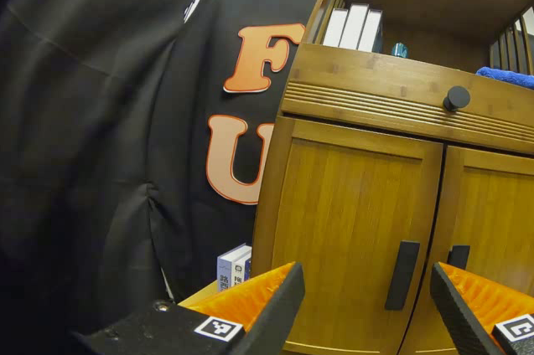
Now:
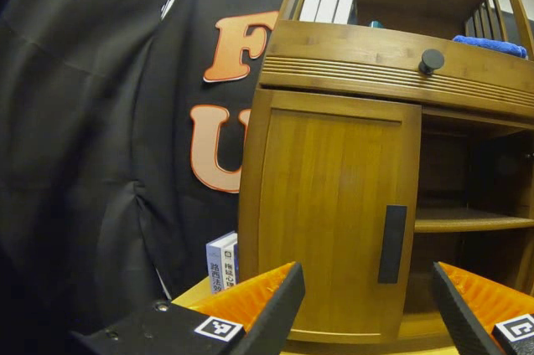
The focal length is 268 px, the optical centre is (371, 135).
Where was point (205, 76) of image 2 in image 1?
[226, 86]
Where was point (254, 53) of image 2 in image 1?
[276, 66]
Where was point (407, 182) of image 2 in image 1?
[423, 218]
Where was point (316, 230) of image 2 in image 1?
[329, 258]
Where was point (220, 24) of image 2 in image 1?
[243, 33]
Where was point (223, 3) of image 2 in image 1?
[247, 11]
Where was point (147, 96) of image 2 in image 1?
[165, 101]
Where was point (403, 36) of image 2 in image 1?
[429, 68]
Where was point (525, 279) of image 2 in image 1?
hidden
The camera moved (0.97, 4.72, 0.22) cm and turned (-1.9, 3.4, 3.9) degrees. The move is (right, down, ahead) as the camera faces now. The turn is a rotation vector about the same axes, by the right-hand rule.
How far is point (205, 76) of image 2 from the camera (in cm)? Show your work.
In image 1: (226, 86)
Lens distortion: too large to triangulate
Estimated depth ≈ 78.0 cm
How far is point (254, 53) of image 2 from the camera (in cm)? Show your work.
In image 1: (276, 66)
Lens distortion: too large to triangulate
Estimated depth ≈ 79.3 cm
